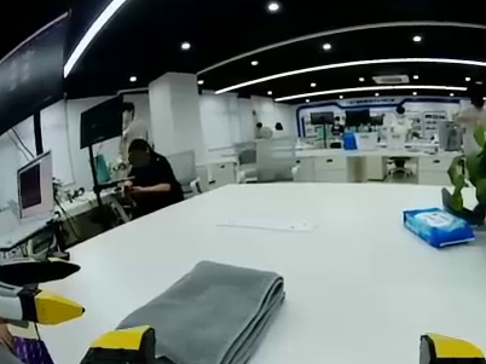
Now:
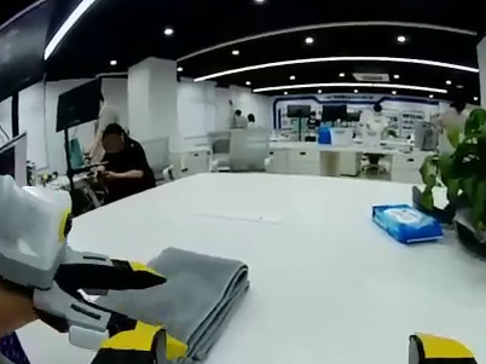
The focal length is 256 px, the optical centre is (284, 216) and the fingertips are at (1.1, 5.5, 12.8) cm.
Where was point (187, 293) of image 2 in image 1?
[222, 306]
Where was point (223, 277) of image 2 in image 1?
[258, 289]
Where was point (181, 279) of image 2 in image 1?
[216, 293]
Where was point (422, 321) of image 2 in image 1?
[456, 324]
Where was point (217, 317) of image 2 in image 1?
[254, 329]
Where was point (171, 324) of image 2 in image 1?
[206, 337]
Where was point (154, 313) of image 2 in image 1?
[189, 327]
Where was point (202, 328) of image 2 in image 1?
[239, 340]
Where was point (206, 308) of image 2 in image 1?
[242, 321]
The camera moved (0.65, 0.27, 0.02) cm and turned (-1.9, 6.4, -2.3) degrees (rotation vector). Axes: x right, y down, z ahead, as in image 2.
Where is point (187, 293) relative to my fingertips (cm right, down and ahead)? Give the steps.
Same point in image 1: (222, 306)
Lens distortion: too large to triangulate
Estimated depth ≈ 28.8 cm
Right of the camera ≈ -11.8 cm
Down from the camera ≈ 9.4 cm
Offset = (right, down, depth) − fingertips = (-11.8, 9.4, 28.8) − (1.1, 5.5, 12.8) = (-12.9, 3.9, 16.0) cm
Between the fingers? no
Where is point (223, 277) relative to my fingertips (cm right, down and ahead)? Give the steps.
Same point in image 1: (258, 289)
Lens distortion: small
Corrected for the turn = (258, 289) rotated by (1.9, -6.4, 2.3) degrees = (226, 279)
Disparity in x = 226 − 223 = 3 px, too small to triangulate
Estimated depth ≈ 31.2 cm
Right of the camera ≈ -7.8 cm
Down from the camera ≈ 7.7 cm
Offset = (right, down, depth) − fingertips = (-7.8, 7.7, 31.2) − (1.1, 5.5, 12.8) = (-8.9, 2.2, 18.4) cm
Between the fingers? no
